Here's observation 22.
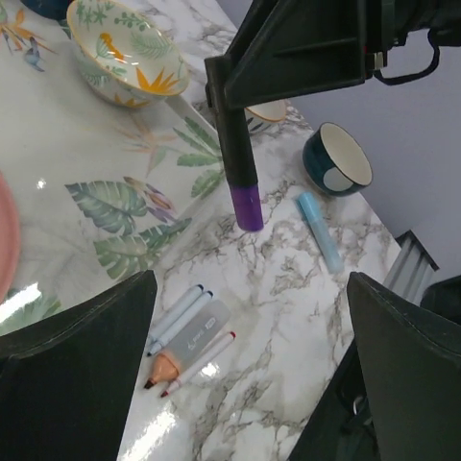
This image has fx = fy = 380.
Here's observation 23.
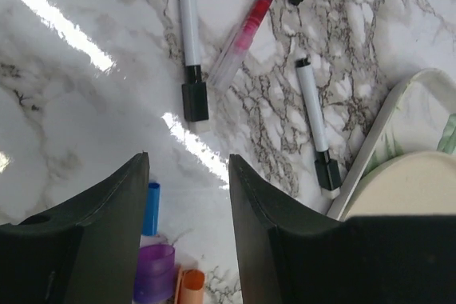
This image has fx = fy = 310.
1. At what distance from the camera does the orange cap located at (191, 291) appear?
about 193 mm
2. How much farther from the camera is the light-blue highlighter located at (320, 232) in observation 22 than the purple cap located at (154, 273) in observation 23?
320 mm
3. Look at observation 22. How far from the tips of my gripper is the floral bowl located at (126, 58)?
about 366 mm
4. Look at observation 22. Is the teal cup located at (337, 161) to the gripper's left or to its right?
right
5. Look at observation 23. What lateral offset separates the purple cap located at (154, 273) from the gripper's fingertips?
left by 23 mm
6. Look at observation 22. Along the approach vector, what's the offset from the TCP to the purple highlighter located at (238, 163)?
about 91 mm
